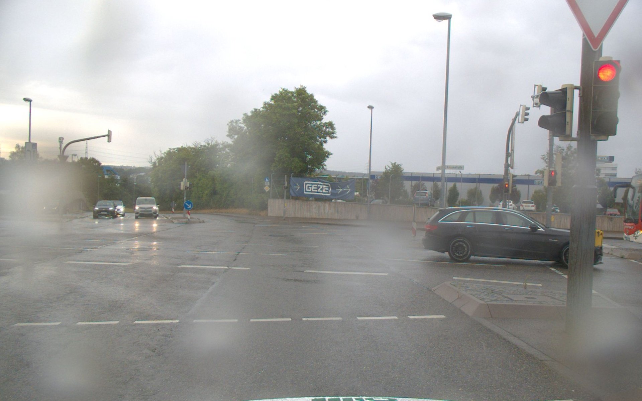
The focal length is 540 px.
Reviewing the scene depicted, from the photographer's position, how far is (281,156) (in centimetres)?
4782

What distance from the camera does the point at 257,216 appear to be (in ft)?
148

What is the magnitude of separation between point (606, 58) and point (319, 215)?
3721 cm

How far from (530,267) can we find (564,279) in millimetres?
2053

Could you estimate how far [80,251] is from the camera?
1641 centimetres

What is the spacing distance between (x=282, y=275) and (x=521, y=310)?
504 centimetres

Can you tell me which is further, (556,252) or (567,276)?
(556,252)

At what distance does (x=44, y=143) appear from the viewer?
1498 inches

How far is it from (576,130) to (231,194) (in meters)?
65.1

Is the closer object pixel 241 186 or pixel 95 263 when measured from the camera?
pixel 95 263

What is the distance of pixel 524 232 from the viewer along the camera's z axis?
1419 centimetres

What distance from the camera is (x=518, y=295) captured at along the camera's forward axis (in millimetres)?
8240

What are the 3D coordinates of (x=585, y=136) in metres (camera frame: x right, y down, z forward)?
(3.06, -0.68, 6.37)

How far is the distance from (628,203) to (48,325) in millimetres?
22689

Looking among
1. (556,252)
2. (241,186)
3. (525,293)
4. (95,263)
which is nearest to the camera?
(525,293)

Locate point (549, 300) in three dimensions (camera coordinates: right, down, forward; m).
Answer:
(3.24, 1.43, 7.86)

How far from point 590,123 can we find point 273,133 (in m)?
44.3

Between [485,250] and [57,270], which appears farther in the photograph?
[485,250]

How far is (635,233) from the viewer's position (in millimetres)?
20818

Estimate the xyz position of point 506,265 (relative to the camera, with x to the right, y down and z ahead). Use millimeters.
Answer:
(4540, 1644, 13628)

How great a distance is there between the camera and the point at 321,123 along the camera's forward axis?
5121 cm

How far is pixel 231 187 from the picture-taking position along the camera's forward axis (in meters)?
70.2

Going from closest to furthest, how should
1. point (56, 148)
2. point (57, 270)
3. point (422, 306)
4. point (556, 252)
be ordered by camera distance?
point (422, 306)
point (57, 270)
point (556, 252)
point (56, 148)
